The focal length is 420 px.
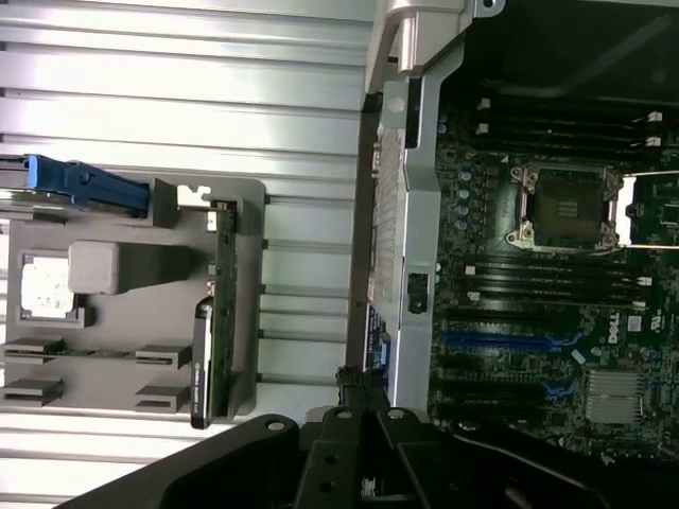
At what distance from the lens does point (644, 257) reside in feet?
1.170

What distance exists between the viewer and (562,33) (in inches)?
9.55

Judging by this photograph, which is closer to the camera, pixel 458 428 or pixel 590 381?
pixel 458 428

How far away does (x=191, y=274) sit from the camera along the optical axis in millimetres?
363

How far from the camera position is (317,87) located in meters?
0.367

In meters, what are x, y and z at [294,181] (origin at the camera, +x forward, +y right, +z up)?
(0.368, -0.039, 0.069)

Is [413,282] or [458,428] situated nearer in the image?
[458,428]

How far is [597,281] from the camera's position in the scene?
35.4 centimetres

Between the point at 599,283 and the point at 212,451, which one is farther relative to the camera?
the point at 599,283

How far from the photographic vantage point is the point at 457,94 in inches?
13.64

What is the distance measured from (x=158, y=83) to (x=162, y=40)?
0.123 feet

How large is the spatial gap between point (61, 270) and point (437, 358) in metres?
0.325

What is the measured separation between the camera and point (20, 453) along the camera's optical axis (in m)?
0.372

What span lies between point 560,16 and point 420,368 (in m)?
0.201

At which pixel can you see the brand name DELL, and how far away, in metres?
[613,331], 0.357 metres

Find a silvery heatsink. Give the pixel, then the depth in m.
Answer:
(613, 396), 0.351 m

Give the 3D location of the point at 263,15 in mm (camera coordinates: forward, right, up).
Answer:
(365, -66, 215)

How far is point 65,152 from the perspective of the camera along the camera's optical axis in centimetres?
36.6

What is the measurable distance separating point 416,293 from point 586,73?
0.235 m
